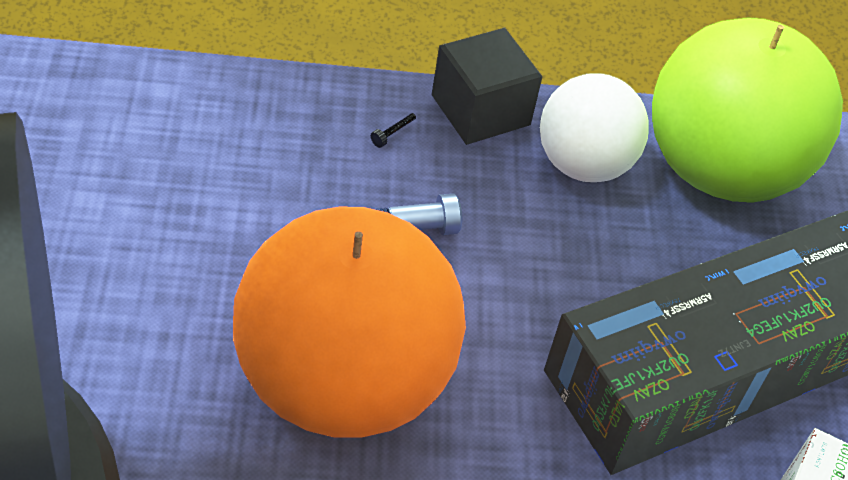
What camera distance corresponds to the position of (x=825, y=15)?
157.0 cm

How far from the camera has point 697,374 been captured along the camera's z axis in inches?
16.72

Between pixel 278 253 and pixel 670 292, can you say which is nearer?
pixel 278 253

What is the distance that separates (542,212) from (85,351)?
7.15 inches

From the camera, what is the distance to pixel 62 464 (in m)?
0.31

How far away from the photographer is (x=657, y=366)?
42.5 cm

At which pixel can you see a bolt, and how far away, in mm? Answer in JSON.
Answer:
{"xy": [382, 135], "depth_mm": 517}

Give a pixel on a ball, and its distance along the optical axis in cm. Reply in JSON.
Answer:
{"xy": [594, 128], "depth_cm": 49.1}

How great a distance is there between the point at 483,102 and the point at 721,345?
14.0cm

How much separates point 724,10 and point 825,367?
1166 millimetres

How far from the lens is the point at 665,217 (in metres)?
0.52

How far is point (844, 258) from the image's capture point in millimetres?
463

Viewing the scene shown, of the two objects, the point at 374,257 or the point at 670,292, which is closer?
the point at 374,257

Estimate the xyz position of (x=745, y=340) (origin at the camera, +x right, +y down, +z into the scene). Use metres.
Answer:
(0.108, 0.034, 0.436)

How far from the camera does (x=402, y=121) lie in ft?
1.73

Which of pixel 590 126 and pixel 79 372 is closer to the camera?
pixel 79 372

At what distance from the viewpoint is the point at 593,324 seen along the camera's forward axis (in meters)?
0.43

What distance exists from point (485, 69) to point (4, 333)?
286 millimetres

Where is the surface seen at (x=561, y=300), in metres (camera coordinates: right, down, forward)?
(0.051, 0.023, 0.483)
